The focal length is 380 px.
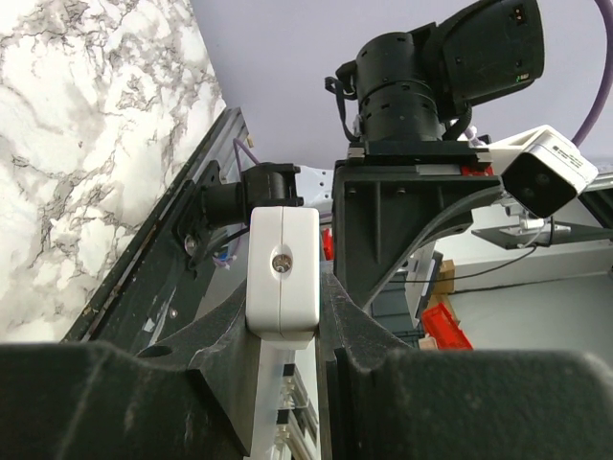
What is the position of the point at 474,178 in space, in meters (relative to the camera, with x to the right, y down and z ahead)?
(0.099, -0.033, 0.222)

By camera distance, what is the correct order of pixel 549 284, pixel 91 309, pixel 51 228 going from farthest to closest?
pixel 549 284 → pixel 91 309 → pixel 51 228

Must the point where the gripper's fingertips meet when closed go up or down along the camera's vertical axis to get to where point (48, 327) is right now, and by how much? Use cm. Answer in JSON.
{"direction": "down", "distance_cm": 5.3}

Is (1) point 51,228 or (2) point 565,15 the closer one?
(1) point 51,228

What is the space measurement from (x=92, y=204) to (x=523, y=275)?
332.0cm

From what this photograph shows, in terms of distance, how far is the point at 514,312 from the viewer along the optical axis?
2.874 metres

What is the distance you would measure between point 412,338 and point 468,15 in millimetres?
2487

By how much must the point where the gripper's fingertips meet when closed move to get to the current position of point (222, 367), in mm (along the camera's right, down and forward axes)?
(-11, 8, -74)

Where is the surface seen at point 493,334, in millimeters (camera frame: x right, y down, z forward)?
(1377, 747, 2776)

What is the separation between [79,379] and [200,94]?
660mm

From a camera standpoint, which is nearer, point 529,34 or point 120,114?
point 529,34

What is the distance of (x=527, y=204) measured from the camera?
0.257 metres

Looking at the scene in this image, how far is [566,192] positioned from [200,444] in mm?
250

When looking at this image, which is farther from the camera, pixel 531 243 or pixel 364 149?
pixel 531 243

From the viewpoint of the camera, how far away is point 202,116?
24.48 inches

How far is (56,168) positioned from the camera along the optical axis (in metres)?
0.314

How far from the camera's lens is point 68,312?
1.004ft

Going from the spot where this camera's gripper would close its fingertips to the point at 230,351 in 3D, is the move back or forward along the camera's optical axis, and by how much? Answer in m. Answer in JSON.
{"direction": "back", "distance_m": 0.067}

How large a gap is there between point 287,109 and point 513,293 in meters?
2.885

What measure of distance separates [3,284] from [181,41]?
0.463 m

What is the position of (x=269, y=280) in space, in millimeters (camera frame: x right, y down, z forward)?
(-10, 12, 99)

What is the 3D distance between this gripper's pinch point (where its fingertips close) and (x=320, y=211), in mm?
387

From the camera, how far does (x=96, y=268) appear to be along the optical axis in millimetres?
343

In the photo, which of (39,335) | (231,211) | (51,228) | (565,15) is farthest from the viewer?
(565,15)

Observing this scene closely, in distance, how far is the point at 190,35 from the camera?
612 millimetres

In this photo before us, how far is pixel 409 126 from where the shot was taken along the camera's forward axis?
0.244 metres

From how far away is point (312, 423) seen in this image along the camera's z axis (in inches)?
37.69
